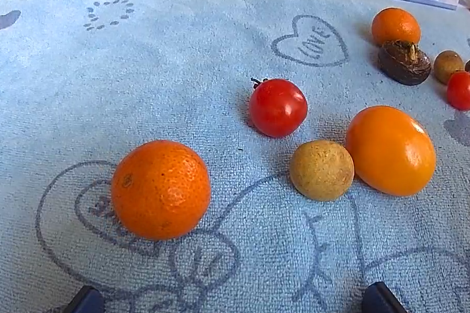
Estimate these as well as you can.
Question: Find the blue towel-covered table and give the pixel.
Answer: column 183, row 28

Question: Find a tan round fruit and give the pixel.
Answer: column 322, row 169

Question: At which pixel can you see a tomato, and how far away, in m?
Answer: column 277, row 108, 0.143 m

